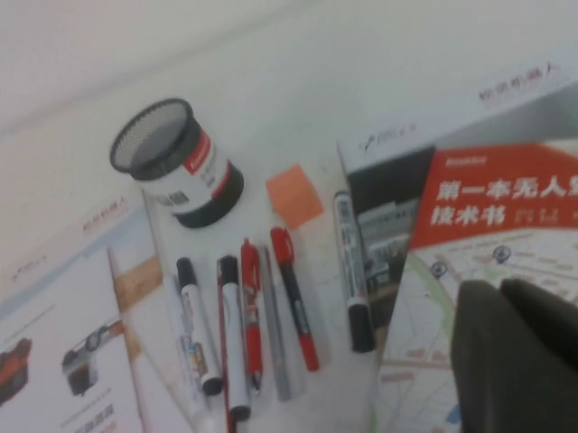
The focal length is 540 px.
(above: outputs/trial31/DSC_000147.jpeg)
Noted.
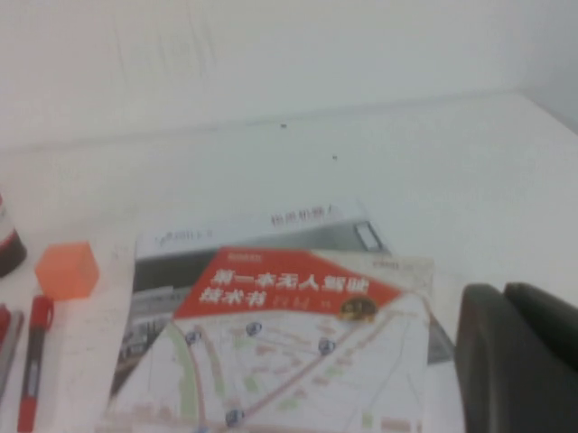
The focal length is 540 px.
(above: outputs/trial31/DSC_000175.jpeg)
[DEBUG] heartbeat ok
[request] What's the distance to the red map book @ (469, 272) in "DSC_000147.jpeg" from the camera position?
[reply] 0.362 m
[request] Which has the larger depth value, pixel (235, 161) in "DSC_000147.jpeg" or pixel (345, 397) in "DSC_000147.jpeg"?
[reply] pixel (235, 161) in "DSC_000147.jpeg"
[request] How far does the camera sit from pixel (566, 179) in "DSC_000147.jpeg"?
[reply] 0.371 m
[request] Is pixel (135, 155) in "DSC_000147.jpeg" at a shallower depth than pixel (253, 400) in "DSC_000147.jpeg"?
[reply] no
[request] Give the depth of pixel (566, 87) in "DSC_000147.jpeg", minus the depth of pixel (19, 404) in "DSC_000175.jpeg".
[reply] 0.089 m
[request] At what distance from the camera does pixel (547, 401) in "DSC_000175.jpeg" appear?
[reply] 0.050 m
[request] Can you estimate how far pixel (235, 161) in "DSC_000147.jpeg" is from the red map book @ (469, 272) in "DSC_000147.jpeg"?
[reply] 0.320 m
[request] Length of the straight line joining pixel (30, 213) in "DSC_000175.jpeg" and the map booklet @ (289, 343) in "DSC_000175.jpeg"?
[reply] 0.410 m
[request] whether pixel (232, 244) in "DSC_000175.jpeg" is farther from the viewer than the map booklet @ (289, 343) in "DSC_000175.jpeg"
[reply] yes
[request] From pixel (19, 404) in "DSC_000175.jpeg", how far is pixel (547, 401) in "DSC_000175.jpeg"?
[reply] 0.380 m
